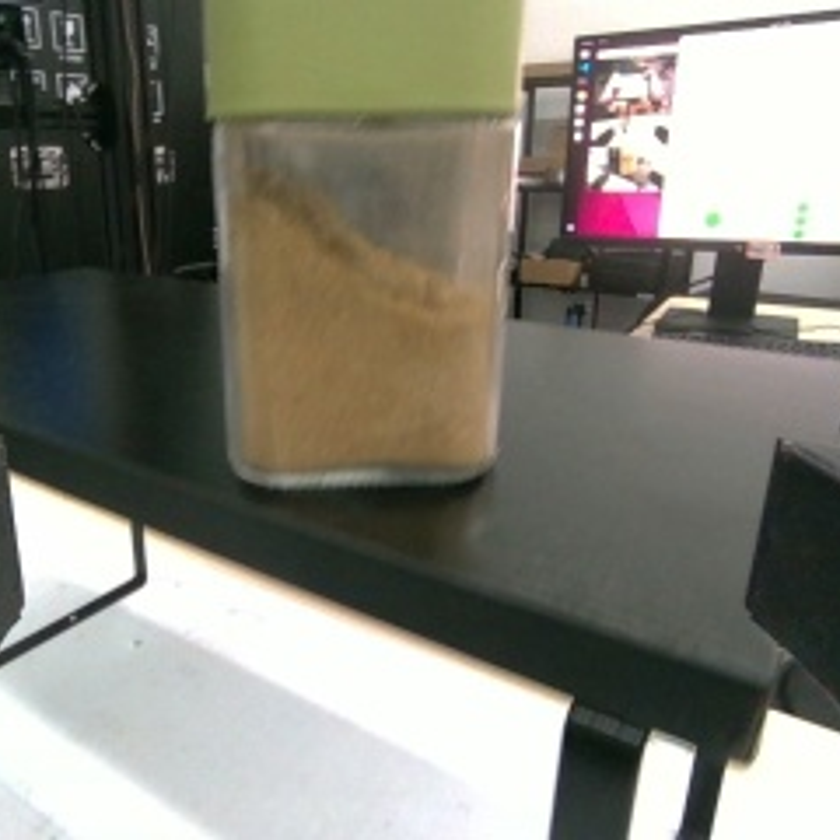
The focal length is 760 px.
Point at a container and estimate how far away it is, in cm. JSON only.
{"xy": [358, 89], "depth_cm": 13.3}
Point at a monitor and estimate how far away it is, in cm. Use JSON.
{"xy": [782, 134], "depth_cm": 119.4}
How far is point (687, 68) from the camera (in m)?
1.242
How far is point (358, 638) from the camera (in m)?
0.465
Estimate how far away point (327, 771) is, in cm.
36.4
